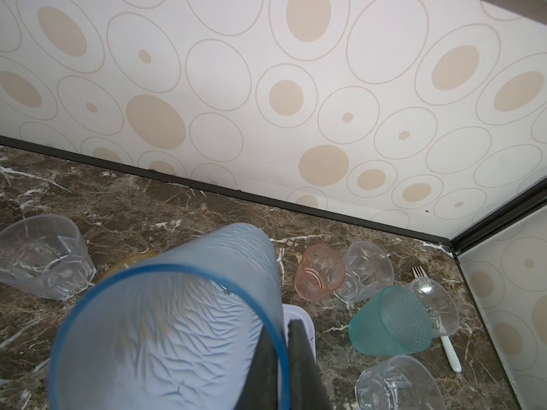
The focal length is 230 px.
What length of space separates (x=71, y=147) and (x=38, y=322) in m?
0.330

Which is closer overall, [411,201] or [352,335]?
[352,335]

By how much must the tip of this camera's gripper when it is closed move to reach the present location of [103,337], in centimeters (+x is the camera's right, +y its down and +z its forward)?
(-7.1, 0.0, 0.1)

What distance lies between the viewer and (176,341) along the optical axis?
131mm

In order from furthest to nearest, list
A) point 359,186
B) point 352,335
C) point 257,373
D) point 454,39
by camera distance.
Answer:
1. point 359,186
2. point 352,335
3. point 454,39
4. point 257,373

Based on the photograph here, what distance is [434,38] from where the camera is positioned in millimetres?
297

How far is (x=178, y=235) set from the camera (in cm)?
42.5

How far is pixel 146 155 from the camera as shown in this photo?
0.497m

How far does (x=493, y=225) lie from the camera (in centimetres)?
50.6

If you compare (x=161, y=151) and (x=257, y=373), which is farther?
(x=161, y=151)

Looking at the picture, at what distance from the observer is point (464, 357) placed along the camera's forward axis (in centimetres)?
40.5

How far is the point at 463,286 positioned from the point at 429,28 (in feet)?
1.615

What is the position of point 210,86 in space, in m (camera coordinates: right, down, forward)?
(-0.103, -0.183, 0.382)

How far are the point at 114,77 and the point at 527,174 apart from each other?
78.0 centimetres

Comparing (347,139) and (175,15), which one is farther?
(347,139)

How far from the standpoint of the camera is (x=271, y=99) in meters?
0.388

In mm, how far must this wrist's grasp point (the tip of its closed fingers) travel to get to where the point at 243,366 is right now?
51

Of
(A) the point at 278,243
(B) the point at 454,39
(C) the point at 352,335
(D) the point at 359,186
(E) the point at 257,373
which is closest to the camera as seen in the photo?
(E) the point at 257,373

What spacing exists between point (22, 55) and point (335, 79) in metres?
0.490

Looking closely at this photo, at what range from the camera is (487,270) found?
530mm

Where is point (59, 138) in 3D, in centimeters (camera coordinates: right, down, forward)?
(-42.9, -12.7, 48.2)

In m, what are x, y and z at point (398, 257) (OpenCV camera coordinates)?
(0.281, 0.110, 0.505)

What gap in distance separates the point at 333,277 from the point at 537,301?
1.404 feet

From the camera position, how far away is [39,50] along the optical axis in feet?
1.202

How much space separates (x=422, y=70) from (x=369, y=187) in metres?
0.232

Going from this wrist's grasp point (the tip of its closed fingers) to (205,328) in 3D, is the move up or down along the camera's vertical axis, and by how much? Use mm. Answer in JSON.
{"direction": "down", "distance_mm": 22}

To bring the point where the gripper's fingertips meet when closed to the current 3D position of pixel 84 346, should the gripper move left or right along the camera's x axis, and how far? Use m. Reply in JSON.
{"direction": "left", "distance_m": 0.072}
